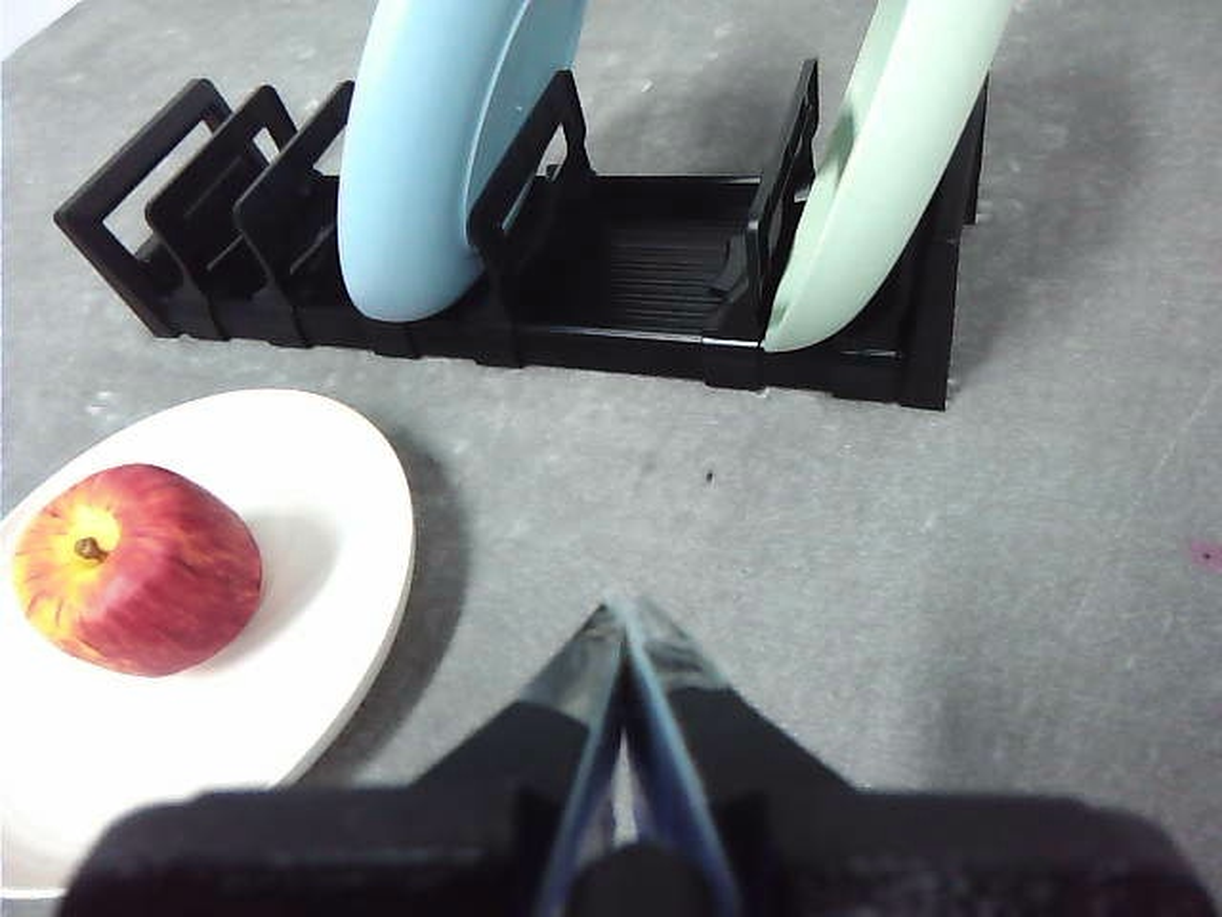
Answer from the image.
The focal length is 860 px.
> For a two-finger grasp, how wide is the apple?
7 cm
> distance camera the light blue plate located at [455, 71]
27 cm
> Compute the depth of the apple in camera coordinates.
27 cm
